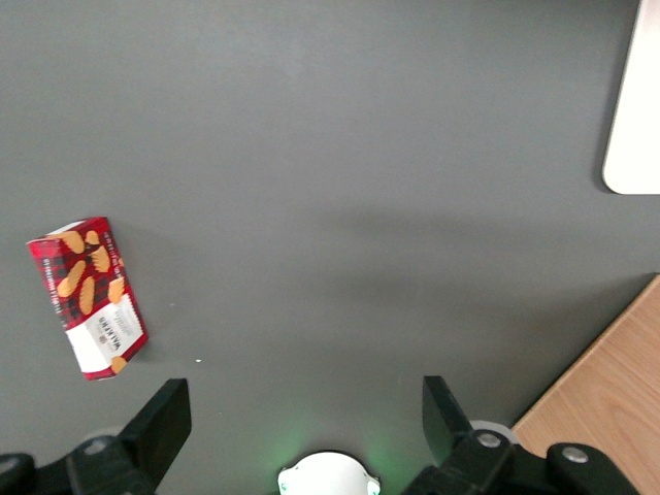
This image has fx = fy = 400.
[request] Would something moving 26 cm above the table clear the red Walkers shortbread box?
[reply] Yes
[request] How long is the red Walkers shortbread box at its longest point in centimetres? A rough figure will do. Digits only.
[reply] 21
